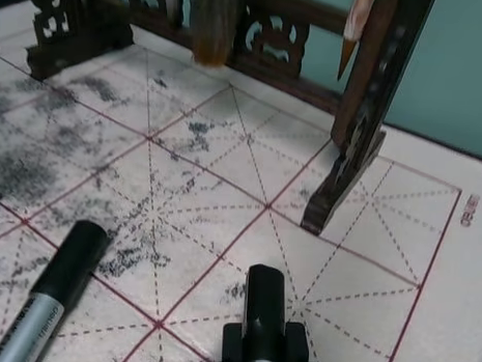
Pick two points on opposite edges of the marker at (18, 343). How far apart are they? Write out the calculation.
Real size: about 1.6 cm
Endpoints: (5, 335), (39, 356)
Size in the image = sqrt((39 - 5)^2 + (356 - 335)^2) = 40 px
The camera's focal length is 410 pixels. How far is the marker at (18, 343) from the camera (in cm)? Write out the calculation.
Depth = focal length * real size / size in the image = 410 * 1.6 / 40 = 16.4 cm
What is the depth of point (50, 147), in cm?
26.9
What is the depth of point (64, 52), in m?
0.33
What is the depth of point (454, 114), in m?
0.31
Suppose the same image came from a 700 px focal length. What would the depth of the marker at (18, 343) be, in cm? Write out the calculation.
Depth = focal length * real size / size in the image = 700 * 1.6 / 40 = 28.0 cm
